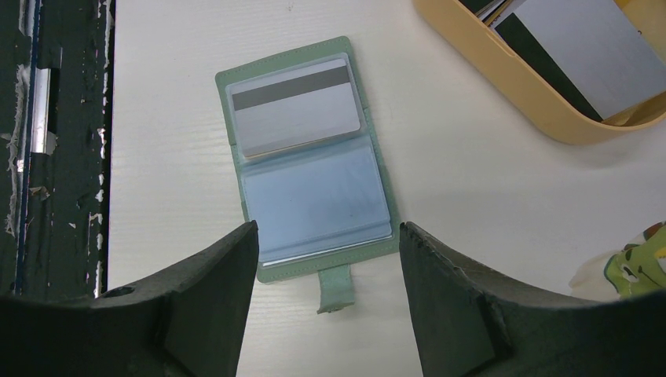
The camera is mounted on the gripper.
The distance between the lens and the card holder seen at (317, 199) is 9.1 inches.
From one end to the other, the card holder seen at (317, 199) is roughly 6.3 inches.
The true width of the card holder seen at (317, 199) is 4.0 inches.
